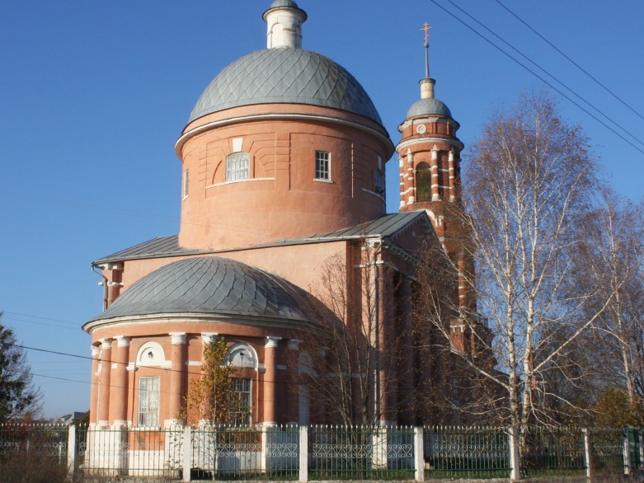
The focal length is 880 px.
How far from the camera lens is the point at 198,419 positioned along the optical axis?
19.1 metres

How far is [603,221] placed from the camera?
22930 millimetres

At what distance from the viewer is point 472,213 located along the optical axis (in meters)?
18.2

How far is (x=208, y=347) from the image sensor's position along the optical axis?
19519mm

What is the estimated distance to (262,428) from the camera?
1900 cm

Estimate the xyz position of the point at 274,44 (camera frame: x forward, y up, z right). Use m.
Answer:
(27.34, 6.13, -1.47)

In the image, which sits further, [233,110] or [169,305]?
[233,110]

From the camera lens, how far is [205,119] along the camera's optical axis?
2512 centimetres

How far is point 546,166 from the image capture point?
17813 mm

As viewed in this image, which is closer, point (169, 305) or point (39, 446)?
point (39, 446)

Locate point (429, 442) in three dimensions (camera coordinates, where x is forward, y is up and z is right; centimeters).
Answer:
(1695, -382, 204)

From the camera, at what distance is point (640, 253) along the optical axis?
23.2 meters

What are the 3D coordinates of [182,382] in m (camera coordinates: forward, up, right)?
(19.51, -3.12, -3.09)

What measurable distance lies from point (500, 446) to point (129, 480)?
6962 millimetres

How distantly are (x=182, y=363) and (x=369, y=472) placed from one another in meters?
5.29

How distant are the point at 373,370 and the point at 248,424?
3.52 m

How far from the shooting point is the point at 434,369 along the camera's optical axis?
24064 millimetres

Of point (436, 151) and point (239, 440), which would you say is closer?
point (239, 440)

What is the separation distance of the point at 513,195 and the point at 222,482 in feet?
26.1

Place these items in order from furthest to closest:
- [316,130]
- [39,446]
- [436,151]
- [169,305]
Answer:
[436,151]
[316,130]
[169,305]
[39,446]

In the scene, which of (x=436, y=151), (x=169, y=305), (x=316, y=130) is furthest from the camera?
(x=436, y=151)

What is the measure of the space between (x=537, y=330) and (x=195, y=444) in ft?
23.4

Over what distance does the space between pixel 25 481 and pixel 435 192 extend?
64.2ft
